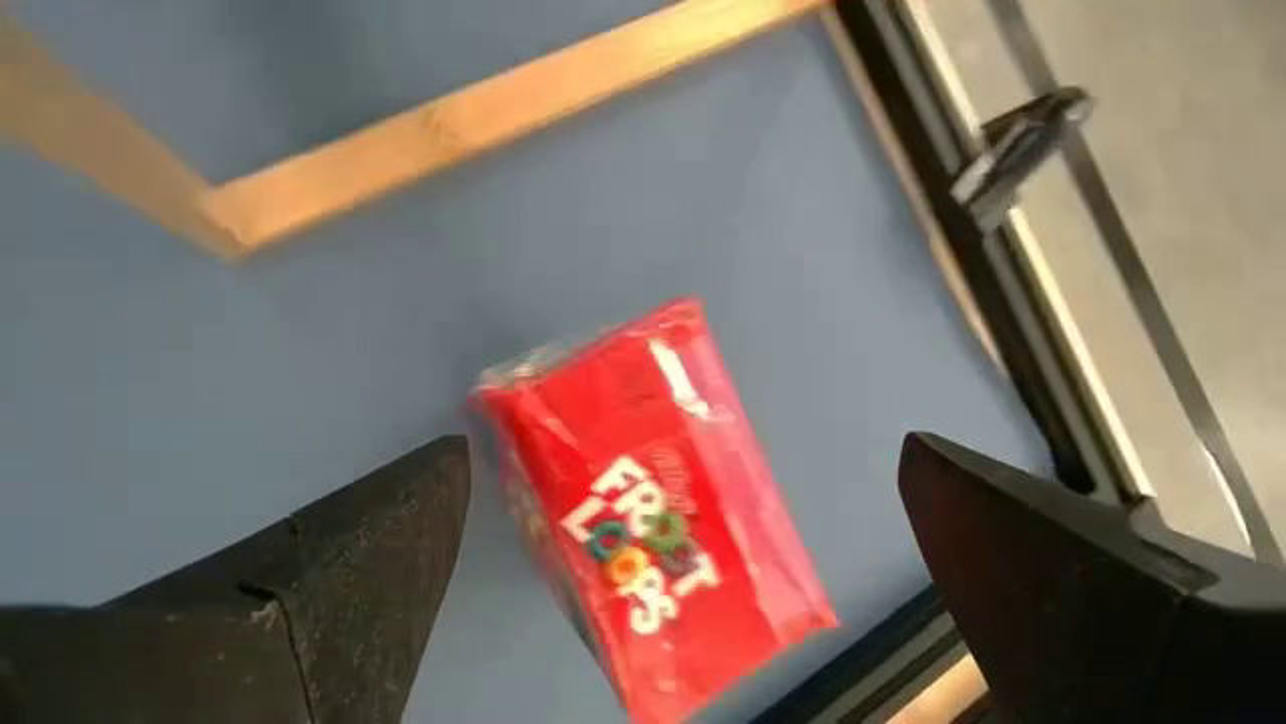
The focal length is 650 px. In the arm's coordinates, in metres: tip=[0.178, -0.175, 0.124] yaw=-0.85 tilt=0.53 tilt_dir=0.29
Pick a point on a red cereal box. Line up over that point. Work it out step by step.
Red cereal box: at (646, 501)
Spot straight below the gripper: (668, 460)
Offset right in the picture ≈ -0.005 m
Offset up in the picture ≈ -0.007 m
Picture right, in the arm's axes = (cos(yaw), sin(yaw)) = (cos(-0.85), sin(-0.85)) = (0.660, -0.751)
Picture up, in the arm's axes = (-sin(yaw), cos(yaw)) = (0.751, 0.660)
Move = offset right * picture right + offset up * picture up = -0.005 * (0.660, -0.751) + (-0.007) * (0.751, 0.660) = (-0.009, -0.001) m
New position = tip + move = (0.178, -0.175) + (-0.009, -0.001) = (0.169, -0.176) m
Distance to move = sqrt((-0.009)^2 + (-0.001)^2) = 0.009 m
Lined up already (within 0.02 m)? 0.009 < 0.02, so yes
